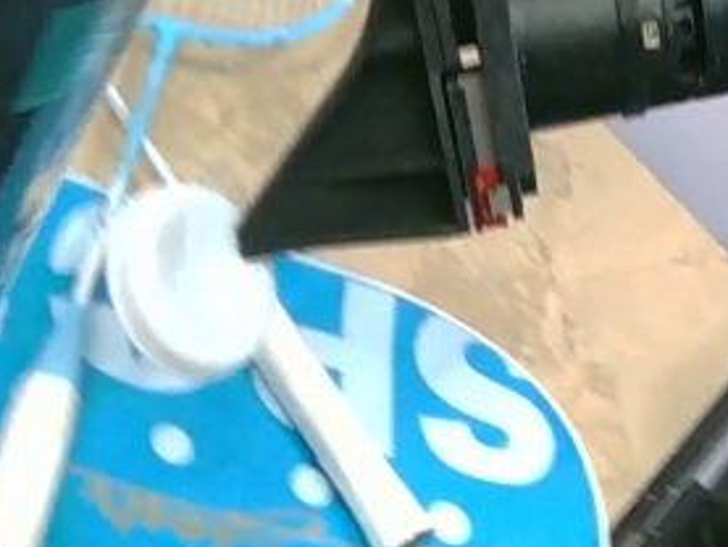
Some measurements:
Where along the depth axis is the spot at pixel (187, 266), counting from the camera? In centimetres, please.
37.3 centimetres.
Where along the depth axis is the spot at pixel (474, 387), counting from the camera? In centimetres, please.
58.8 centimetres.
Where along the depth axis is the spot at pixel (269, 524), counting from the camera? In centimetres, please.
48.6 centimetres.
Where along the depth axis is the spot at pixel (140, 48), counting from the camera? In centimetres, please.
65.2 centimetres.
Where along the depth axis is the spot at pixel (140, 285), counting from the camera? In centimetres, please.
36.1 centimetres.
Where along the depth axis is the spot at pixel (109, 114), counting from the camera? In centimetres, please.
61.0 centimetres.
